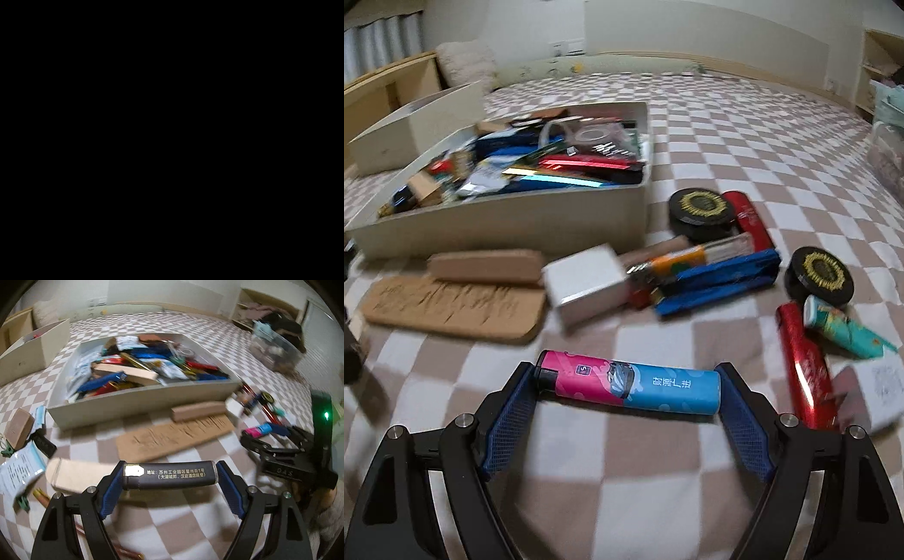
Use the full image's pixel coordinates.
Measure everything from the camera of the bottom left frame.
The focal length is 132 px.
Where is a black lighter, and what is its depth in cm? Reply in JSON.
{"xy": [170, 474], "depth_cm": 9.9}
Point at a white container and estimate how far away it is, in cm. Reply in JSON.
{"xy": [137, 407], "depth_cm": 17.1}
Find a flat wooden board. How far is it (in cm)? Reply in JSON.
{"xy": [174, 438], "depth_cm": 16.1}
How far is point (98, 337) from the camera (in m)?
0.380
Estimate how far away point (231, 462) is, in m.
0.157
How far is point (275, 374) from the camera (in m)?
0.449
